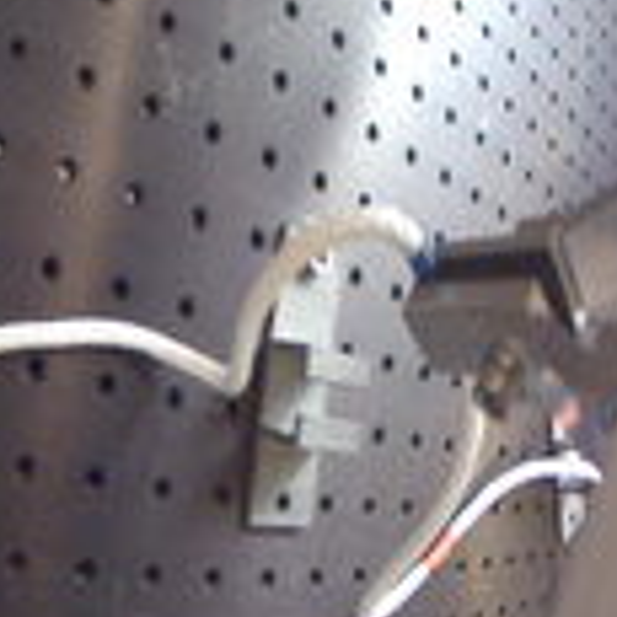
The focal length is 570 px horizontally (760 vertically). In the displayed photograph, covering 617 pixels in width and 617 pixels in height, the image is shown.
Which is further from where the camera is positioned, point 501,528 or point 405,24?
point 501,528

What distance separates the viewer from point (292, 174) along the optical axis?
0.221m

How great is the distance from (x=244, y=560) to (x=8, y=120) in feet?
0.484

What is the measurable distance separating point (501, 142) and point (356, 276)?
0.377ft

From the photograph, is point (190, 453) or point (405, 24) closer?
point (190, 453)

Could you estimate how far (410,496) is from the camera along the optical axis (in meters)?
0.263

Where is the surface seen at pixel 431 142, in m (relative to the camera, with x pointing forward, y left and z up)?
(0.268, -0.060, 0.061)

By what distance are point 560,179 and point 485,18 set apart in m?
0.100

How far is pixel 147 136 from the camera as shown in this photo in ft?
0.610

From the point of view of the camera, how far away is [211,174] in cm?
20.1

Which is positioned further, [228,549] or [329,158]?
[329,158]

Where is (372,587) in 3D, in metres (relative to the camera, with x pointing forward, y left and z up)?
(0.242, -0.029, -0.095)

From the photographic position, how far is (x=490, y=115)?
296 millimetres

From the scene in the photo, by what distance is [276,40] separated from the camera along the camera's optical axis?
215 millimetres

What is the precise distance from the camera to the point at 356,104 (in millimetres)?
240

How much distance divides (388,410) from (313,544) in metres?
0.057

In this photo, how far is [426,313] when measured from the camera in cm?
12.7
